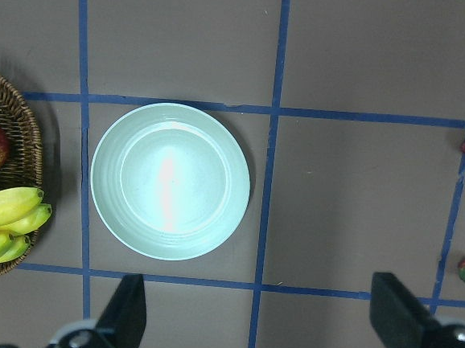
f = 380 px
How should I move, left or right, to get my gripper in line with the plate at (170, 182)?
Left.
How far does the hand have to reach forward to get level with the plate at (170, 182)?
32.5 cm.
